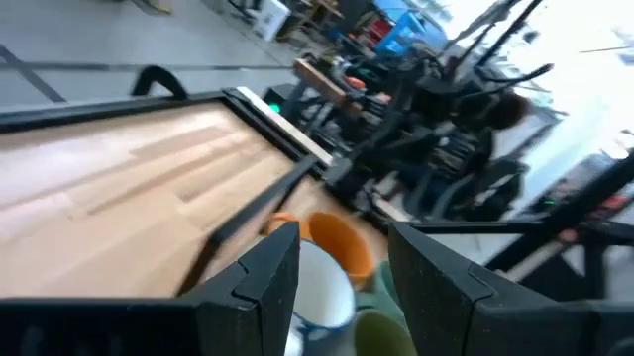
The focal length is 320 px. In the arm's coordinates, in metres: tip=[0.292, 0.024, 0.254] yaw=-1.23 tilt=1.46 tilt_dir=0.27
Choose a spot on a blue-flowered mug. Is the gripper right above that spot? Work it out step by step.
Blue-flowered mug: pixel (322, 319)
Spot straight below the gripper: below the image
Gap right in the image ≈ 0.067 m
Gap up in the image ≈ 0.071 m
Image right, in the arm's axes = (cos(yaw), sin(yaw)) = (cos(-1.23), sin(-1.23)) = (0.334, -0.942)
Image up, in the arm's axes = (-sin(yaw), cos(yaw)) = (0.942, 0.334)
Move = gap right × image right + gap up × image up = 0.067 × (0.334, -0.942) + 0.071 × (0.942, 0.334) = (0.089, -0.039) m
New position = tip + move = (0.292, 0.024) + (0.089, -0.039) = (0.381, -0.015) m
Length of the move = √(0.089² + (-0.039)²) = 0.097 m
Lined up (within 0.02 m)? 0.097 ≥ 0.02, so no
